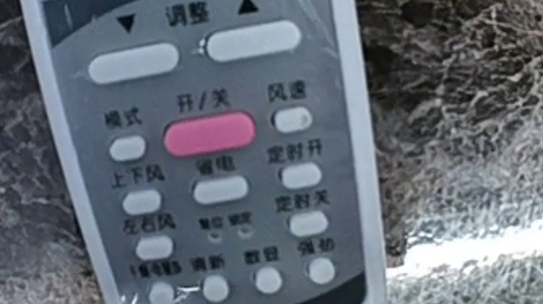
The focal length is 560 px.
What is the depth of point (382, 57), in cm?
10.4
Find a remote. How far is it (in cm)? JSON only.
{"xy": [187, 2], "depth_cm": 8.5}
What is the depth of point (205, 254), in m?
0.095
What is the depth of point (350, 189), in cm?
9.2
